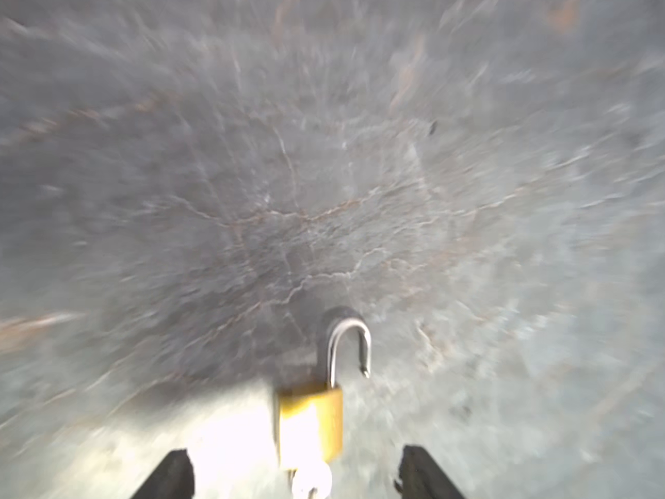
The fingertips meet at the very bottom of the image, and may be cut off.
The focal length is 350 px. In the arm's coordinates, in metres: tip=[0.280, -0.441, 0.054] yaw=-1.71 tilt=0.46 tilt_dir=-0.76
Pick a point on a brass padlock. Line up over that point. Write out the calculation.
Brass padlock: at (308, 423)
Spot straight below the gripper: (257, 408)
Gap right in the image ≈ 0.016 m
Gap up in the image ≈ -0.002 m
Image right, in the arm's axes = (cos(yaw), sin(yaw)) = (cos(-1.71), sin(-1.71)) = (-0.139, -0.990)
Image up, in the arm's axes = (-sin(yaw), cos(yaw)) = (0.990, -0.139)
Move = gap right × image right + gap up × image up = 0.016 × (-0.139, -0.990) + (-0.002) × (0.990, -0.139) = (-0.004, -0.016) m
Target = tip + move = (0.280, -0.441) + (-0.004, -0.016) = (0.276, -0.457) m
Length of the move = √((-0.004)² + (-0.016)²) = 0.016 m
Lined up before moving (within 0.02 m)? 0.016 < 0.02, so yes
